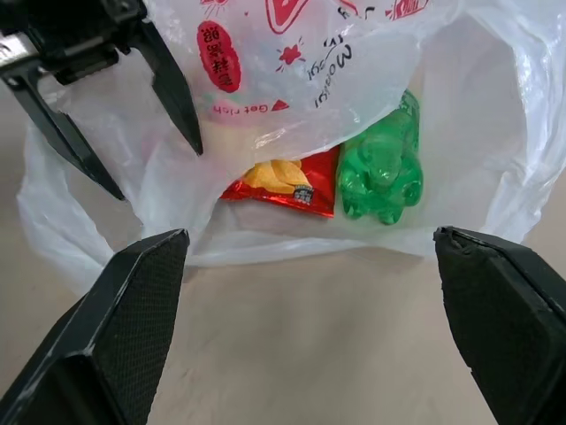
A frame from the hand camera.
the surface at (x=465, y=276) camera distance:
82 mm
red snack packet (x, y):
(x=280, y=188)
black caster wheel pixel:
not found
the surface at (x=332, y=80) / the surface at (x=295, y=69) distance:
21 mm
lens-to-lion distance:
lion not visible
